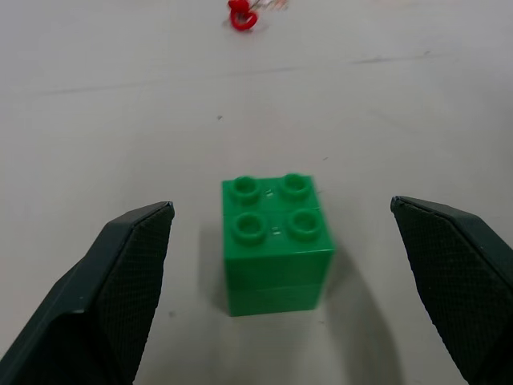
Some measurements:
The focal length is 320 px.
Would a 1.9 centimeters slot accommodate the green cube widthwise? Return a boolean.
False
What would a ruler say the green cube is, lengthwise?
4.7 centimeters
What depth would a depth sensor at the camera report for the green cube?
9.5 centimeters
